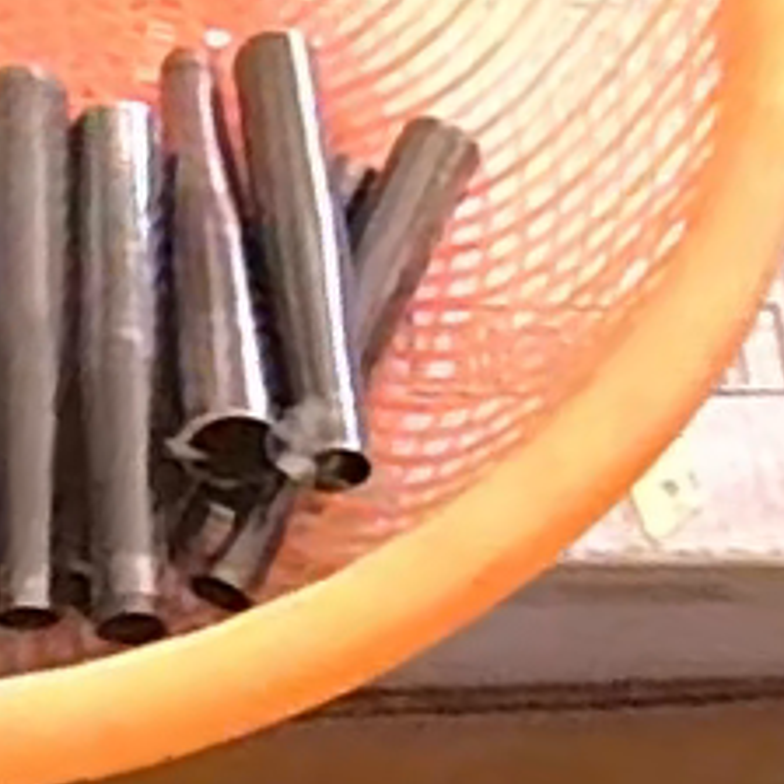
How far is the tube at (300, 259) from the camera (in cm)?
49.1
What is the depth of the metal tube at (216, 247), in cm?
49.9
